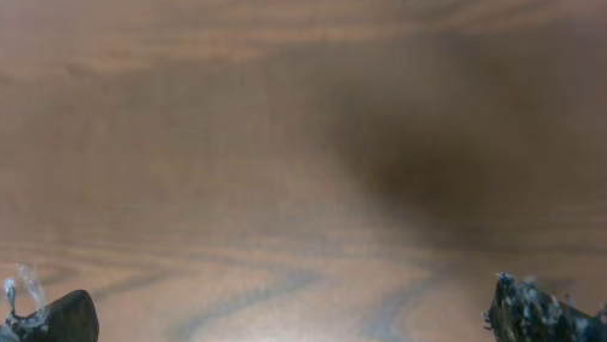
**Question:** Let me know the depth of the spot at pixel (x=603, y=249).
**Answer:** 25.0 cm

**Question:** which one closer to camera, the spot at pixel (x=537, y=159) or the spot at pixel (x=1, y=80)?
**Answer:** the spot at pixel (x=537, y=159)

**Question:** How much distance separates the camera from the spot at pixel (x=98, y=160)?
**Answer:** 32.8 cm

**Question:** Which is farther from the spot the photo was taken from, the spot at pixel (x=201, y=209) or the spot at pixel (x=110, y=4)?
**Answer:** the spot at pixel (x=110, y=4)

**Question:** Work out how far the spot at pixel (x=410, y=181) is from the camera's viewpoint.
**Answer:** 28.2 cm

